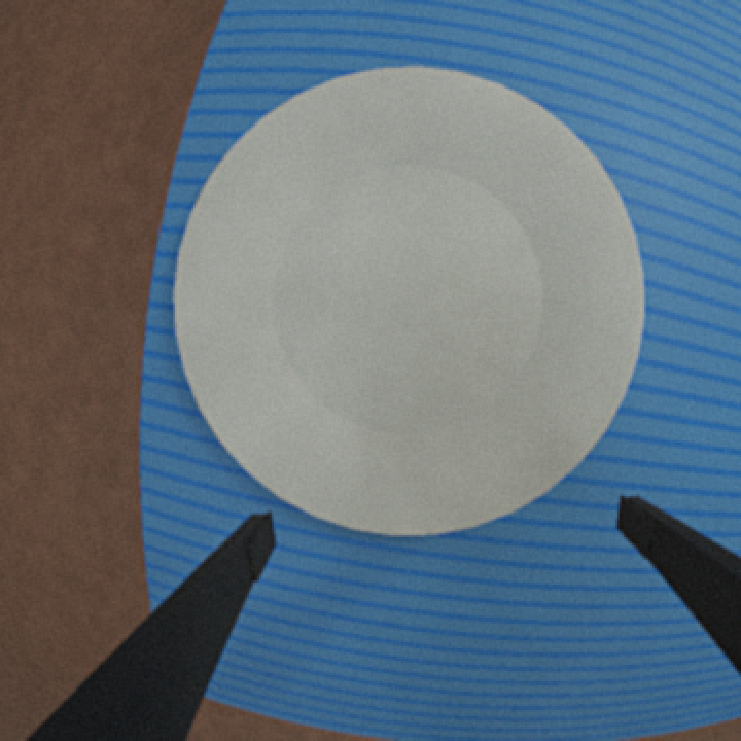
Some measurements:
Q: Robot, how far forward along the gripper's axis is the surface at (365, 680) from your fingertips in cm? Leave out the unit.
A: 12.7
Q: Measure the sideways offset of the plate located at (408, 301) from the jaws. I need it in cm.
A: left by 1.1
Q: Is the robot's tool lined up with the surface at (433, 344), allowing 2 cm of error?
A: No.
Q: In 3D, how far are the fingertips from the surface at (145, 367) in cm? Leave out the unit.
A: 22.3
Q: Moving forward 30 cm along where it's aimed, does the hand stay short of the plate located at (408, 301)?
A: No.
